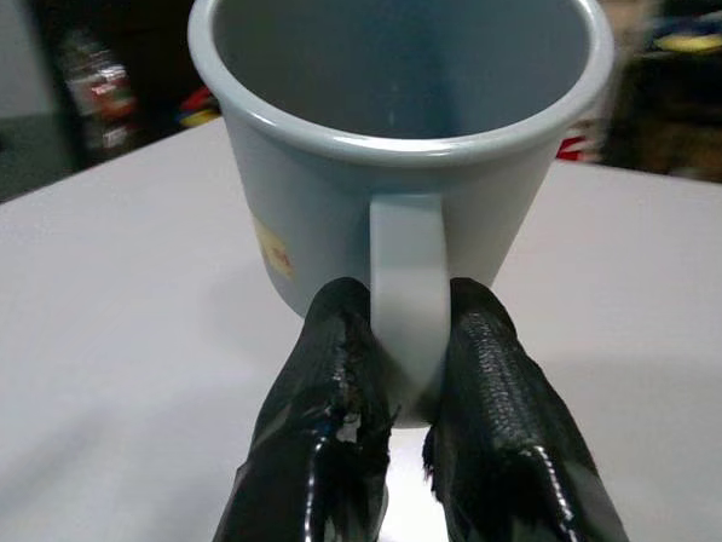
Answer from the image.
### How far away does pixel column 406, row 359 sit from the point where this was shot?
7.4 centimetres

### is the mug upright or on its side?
Upright

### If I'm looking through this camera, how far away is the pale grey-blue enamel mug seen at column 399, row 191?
8.3 centimetres

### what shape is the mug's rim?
Round

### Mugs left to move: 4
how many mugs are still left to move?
4 mugs

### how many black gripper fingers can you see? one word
Two

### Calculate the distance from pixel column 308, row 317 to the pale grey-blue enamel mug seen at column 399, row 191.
2.6 centimetres

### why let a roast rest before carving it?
Resting lets the juices settle back into the meat so fewer run out when it's cut.

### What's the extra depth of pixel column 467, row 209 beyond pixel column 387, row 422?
2.4 centimetres

